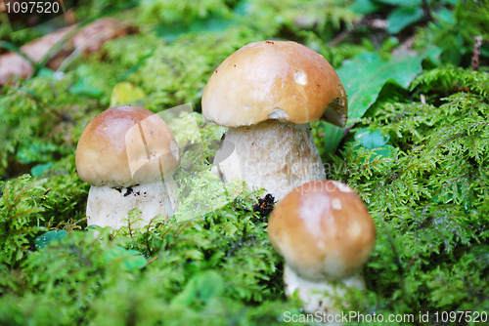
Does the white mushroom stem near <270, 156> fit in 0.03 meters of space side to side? No
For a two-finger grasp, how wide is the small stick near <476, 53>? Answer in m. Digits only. 0.004
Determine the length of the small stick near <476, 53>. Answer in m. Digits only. 0.025
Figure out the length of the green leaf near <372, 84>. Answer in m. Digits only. 0.095
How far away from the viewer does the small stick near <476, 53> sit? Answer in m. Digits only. 0.270
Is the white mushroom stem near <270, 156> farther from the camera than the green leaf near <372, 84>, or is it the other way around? green leaf
